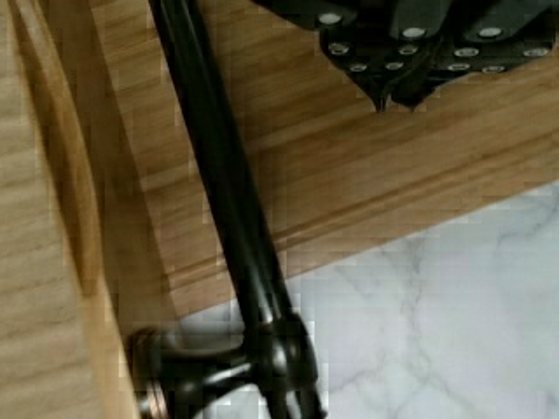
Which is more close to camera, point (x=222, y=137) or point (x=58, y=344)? Should be point (x=222, y=137).
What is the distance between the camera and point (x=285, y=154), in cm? Somewhere near 29.7 cm.
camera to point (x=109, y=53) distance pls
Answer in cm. Close to 30.2 cm.
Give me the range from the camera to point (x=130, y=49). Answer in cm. Looks like 30.2 cm.
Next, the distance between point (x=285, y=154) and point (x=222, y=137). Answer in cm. Looks like 7.1 cm.
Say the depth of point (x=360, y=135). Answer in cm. It's 29.7 cm away.
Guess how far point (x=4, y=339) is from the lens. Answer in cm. 28.5 cm from the camera.
